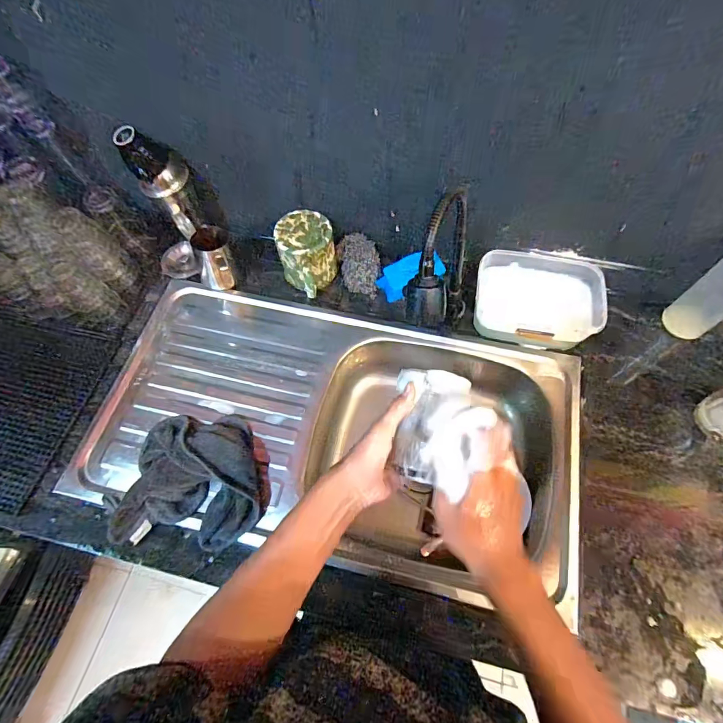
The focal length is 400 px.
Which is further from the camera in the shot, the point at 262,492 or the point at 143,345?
the point at 143,345

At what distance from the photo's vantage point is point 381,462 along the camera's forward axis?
0.42 m

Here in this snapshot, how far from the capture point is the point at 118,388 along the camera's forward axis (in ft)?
2.20

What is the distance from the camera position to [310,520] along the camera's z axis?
1.318 ft

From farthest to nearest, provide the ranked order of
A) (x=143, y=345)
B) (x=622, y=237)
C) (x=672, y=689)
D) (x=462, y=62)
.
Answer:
(x=143, y=345) → (x=622, y=237) → (x=462, y=62) → (x=672, y=689)

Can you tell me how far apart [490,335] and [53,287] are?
0.73 meters

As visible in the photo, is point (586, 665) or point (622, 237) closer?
point (586, 665)

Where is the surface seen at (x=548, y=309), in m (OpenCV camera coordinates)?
(0.313, -0.087, 0.664)

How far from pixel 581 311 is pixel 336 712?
633 millimetres

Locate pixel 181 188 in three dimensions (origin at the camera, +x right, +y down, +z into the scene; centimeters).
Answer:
(-30.7, -29.7, 69.8)

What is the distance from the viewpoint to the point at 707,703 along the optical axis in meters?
0.48

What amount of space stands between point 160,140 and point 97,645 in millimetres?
1464

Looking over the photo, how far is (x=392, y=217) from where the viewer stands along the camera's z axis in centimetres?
70.9

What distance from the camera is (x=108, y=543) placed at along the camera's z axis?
0.56 metres

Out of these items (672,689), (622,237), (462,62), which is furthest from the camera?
(622,237)

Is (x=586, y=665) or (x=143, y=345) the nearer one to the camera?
(x=586, y=665)

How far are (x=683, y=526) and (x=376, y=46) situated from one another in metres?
0.82

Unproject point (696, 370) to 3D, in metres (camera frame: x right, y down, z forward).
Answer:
(0.578, 0.016, 0.680)

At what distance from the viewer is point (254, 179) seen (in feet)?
2.35

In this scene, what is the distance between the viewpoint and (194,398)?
659mm

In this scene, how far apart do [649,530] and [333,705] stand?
47.6 cm

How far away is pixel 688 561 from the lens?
0.54 m

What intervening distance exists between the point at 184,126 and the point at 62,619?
139.7 cm
